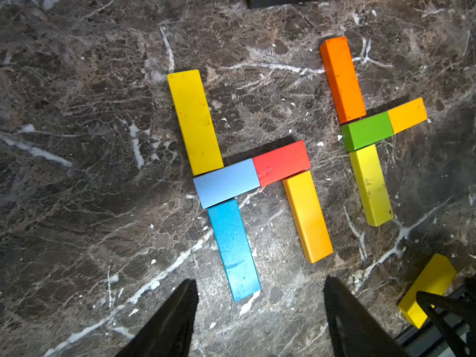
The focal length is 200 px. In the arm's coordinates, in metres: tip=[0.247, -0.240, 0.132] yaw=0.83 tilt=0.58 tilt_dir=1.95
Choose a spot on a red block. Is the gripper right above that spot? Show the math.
Red block: pixel (285, 161)
Where the gripper would land: (228, 234)
Gap right in the picture: about 0.058 m
Gap up in the picture: about 0.067 m
Picture right, in the arm's axes = (cos(yaw), sin(yaw)) = (cos(0.83), sin(0.83)) = (0.675, 0.738)
Picture up, in the arm's axes = (-sin(yaw), cos(yaw)) = (-0.738, 0.675)
Move = gap right * picture right + gap up * picture up = 0.058 * (0.675, 0.738) + 0.067 * (-0.738, 0.675) = (-0.010, 0.088) m
Goal = tip + move = (0.247, -0.240) + (-0.010, 0.088) = (0.237, -0.152) m
Length of the move = sqrt((-0.010)^2 + 0.088^2) = 0.089 m
Lined up (within 0.02 m)? 0.089 >= 0.02, so no
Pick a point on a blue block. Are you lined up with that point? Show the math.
Blue block: pixel (225, 219)
Where the gripper would land: (228, 234)
Gap right in the picture: about -0.003 m
Gap up in the picture: about 0.014 m
Picture right, in the arm's axes = (cos(yaw), sin(yaw)) = (cos(0.83), sin(0.83)) = (0.675, 0.738)
Picture up, in the arm's axes = (-sin(yaw), cos(yaw)) = (-0.738, 0.675)
Move = gap right * picture right + gap up * picture up = -0.003 * (0.675, 0.738) + 0.014 * (-0.738, 0.675) = (-0.012, 0.007) m
Goal = tip + move = (0.247, -0.240) + (-0.012, 0.007) = (0.235, -0.233) m
Length of the move = sqrt((-0.012)^2 + 0.007^2) = 0.014 m
Lined up (within 0.02 m)? 0.014 < 0.02, so yes
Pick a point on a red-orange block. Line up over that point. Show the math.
Red-orange block: pixel (335, 50)
Where the gripper would land: (228, 234)
Gap right in the picture: about 0.121 m
Gap up in the picture: about 0.186 m
Picture right, in the arm's axes = (cos(yaw), sin(yaw)) = (cos(0.83), sin(0.83)) = (0.675, 0.738)
Picture up, in the arm's axes = (-sin(yaw), cos(yaw)) = (-0.738, 0.675)
Move = gap right * picture right + gap up * picture up = 0.121 * (0.675, 0.738) + 0.186 * (-0.738, 0.675) = (-0.056, 0.215) m
Goal = tip + move = (0.247, -0.240) + (-0.056, 0.215) = (0.191, -0.025) m
Length of the move = sqrt((-0.056)^2 + 0.215^2) = 0.222 m
Lined up before moving (within 0.02 m)? 0.222 >= 0.02, so no
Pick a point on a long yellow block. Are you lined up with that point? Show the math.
Long yellow block: pixel (186, 86)
Where the gripper would land: (228, 234)
Gap right in the picture: about -0.039 m
Gap up in the picture: about 0.131 m
Picture right, in the arm's axes = (cos(yaw), sin(yaw)) = (cos(0.83), sin(0.83)) = (0.675, 0.738)
Picture up, in the arm's axes = (-sin(yaw), cos(yaw)) = (-0.738, 0.675)
Move = gap right * picture right + gap up * picture up = -0.039 * (0.675, 0.738) + 0.131 * (-0.738, 0.675) = (-0.123, 0.060) m
Goal = tip + move = (0.247, -0.240) + (-0.123, 0.060) = (0.124, -0.180) m
Length of the move = sqrt((-0.123)^2 + 0.060^2) = 0.137 m
Lined up (within 0.02 m)? 0.137 >= 0.02, so no
